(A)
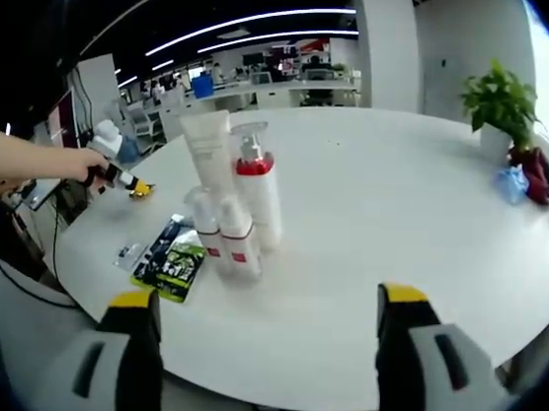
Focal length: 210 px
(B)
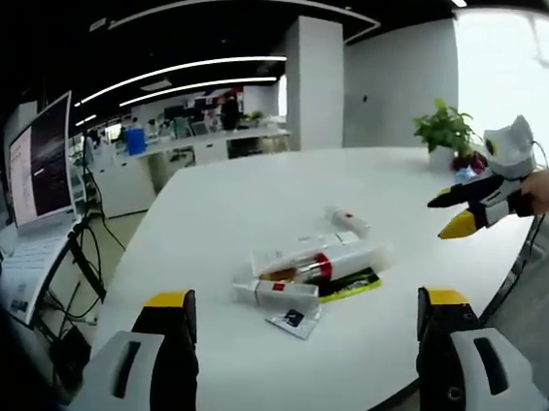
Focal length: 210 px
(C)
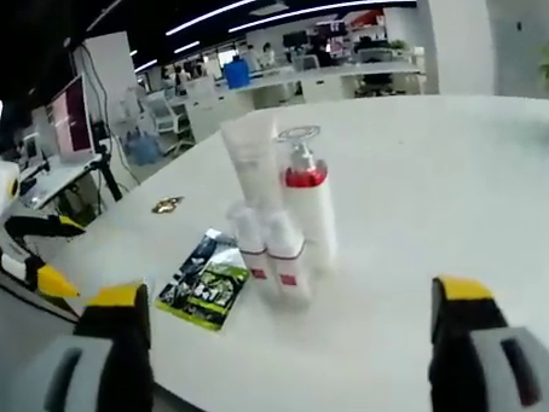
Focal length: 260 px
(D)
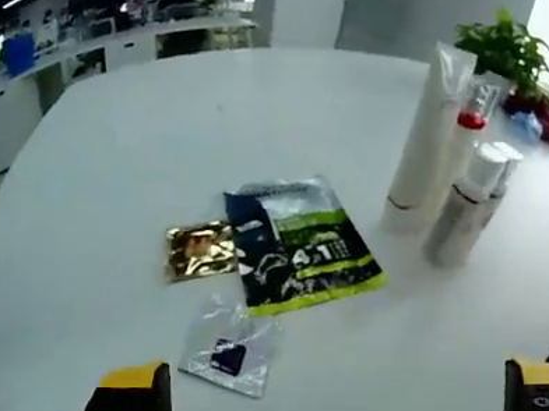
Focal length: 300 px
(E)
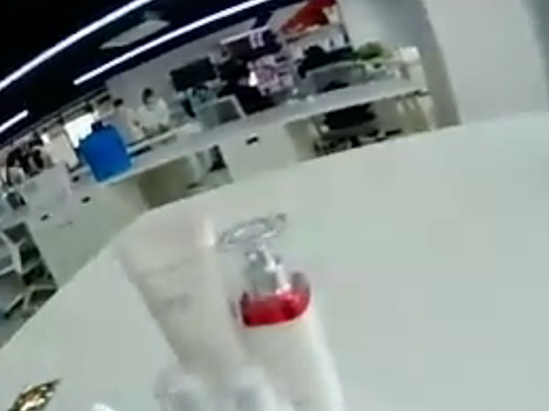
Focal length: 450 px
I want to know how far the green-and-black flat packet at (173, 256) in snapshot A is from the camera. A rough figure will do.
about 281 mm

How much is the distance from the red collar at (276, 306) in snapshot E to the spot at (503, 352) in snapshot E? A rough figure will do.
about 210 mm

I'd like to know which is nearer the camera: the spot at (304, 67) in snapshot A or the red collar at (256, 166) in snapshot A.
the red collar at (256, 166) in snapshot A

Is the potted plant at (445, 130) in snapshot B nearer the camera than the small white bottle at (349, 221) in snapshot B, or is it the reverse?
the small white bottle

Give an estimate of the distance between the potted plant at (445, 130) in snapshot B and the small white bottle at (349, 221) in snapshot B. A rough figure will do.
about 816 mm

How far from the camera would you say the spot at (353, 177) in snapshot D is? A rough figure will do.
about 354 mm

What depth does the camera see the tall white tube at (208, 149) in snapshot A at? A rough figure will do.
about 210 mm

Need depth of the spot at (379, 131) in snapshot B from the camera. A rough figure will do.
about 2699 mm

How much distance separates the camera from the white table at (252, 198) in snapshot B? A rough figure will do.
about 610 mm

